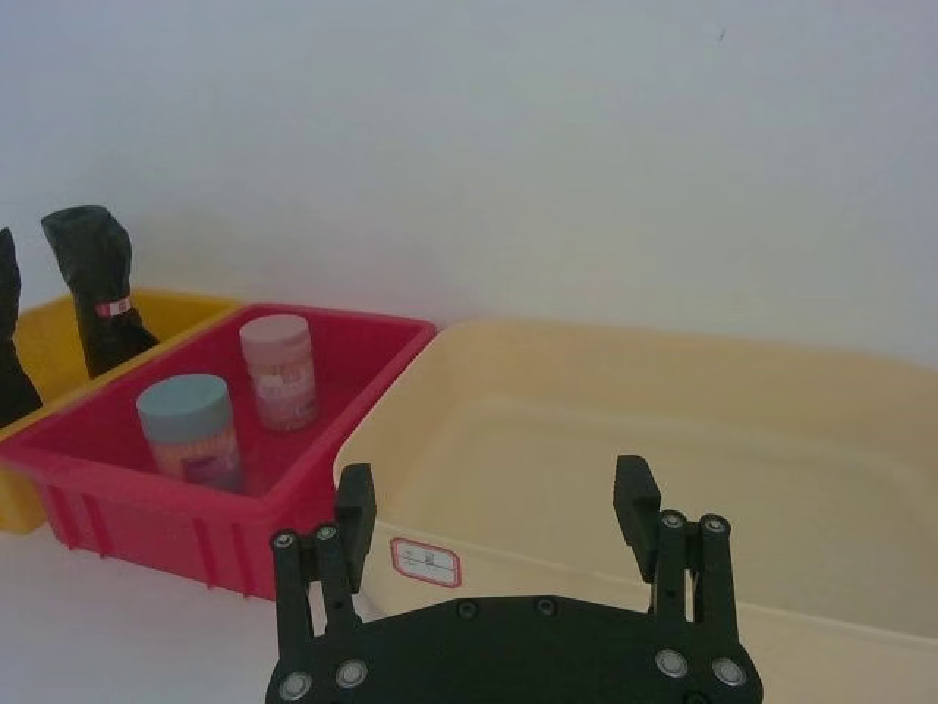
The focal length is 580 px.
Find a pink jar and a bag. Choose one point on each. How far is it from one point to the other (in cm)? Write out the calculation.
Pink jar: at (274, 341), depth ≈ 40.7 cm
Bag: at (90, 241), depth ≈ 41.2 cm
Offset across the image ≈ 15.4 cm
Depth offset = 41.2 − 40.7 = 0.5 cm
Straight-line distance = √(offset across the image² + depth offset²) = √(15.4² + 0.5²) = 15.4 cm
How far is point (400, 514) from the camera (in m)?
0.359
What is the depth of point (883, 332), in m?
0.382
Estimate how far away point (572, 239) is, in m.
0.421
